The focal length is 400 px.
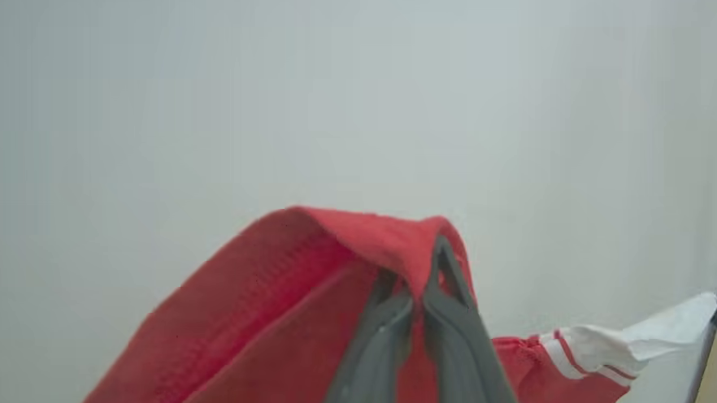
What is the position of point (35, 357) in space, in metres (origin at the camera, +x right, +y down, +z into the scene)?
(-0.235, 0.114, 0.309)

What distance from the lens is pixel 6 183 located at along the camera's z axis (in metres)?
0.310

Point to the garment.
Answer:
[236, 379]

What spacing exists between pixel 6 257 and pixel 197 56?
0.671 ft

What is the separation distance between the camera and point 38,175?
0.315 meters

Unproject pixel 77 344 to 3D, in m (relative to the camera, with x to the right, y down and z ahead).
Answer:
(-0.210, 0.108, 0.318)

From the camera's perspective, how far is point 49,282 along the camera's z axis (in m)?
0.319

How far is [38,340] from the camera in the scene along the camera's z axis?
12.25 inches

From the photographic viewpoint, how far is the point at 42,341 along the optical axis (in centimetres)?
31.1

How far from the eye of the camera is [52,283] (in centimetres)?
31.9

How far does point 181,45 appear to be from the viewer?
334mm

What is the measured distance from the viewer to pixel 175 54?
1.093 ft
